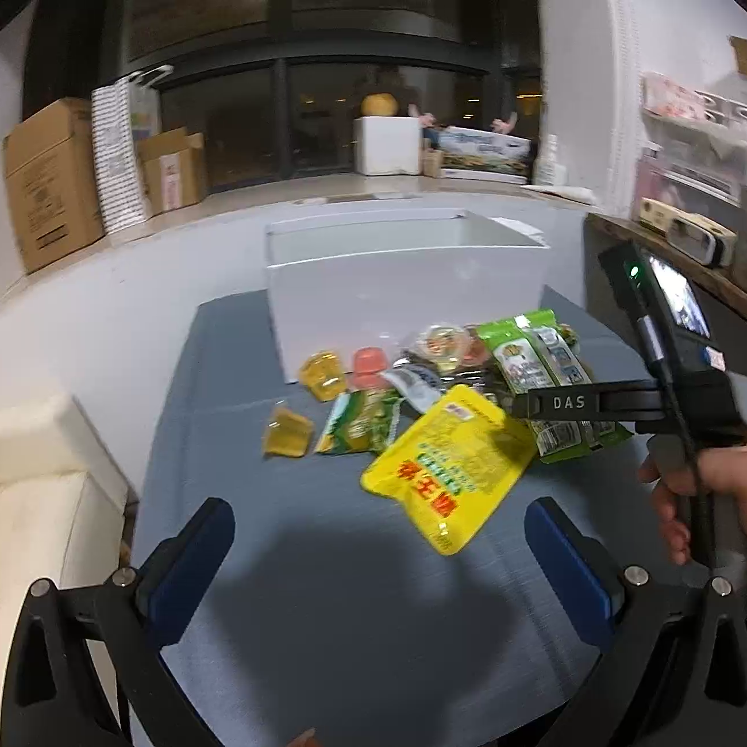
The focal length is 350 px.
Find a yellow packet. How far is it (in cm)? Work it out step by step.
Location: (453, 465)
Edges: (410, 427), (499, 503)
Span in pixels = √((499 − 410)² + (503 − 427)²) = 117 px
Physical span ≈ 8.5 cm
Depth = focal length × physical span ÷ span in pixels = 350 × 8.5 ÷ 117 = 25.4 cm
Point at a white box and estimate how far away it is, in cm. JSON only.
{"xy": [387, 141], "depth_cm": 77.3}
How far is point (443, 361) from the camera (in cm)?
32.1
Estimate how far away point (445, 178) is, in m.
0.806
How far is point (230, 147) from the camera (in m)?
0.799
